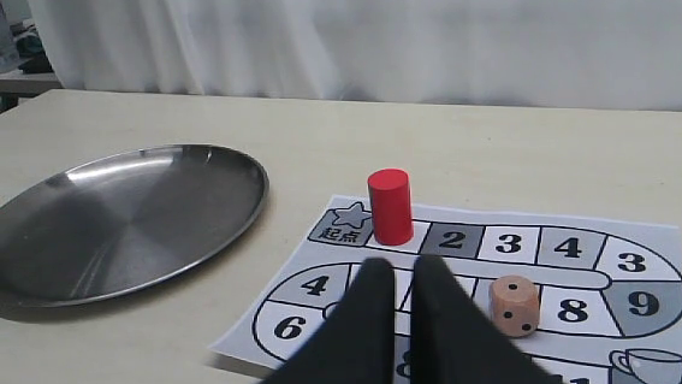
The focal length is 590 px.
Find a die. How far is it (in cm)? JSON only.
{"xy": [516, 305], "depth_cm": 37.9}
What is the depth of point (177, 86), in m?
0.87
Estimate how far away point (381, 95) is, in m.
0.79
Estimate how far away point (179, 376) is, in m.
0.39
